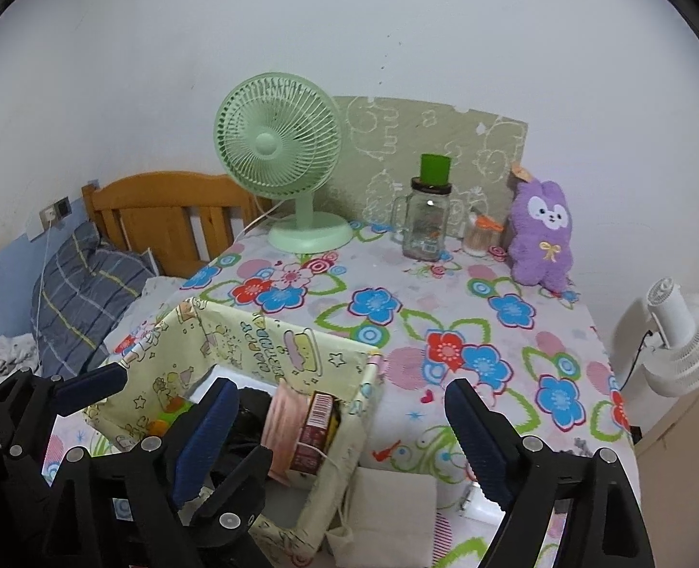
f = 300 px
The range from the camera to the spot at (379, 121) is 548 mm.
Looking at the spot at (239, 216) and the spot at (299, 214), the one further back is the spot at (239, 216).
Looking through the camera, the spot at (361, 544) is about 151 mm away.
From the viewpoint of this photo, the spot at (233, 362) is 285 mm away.
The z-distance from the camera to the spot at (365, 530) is 161 mm.
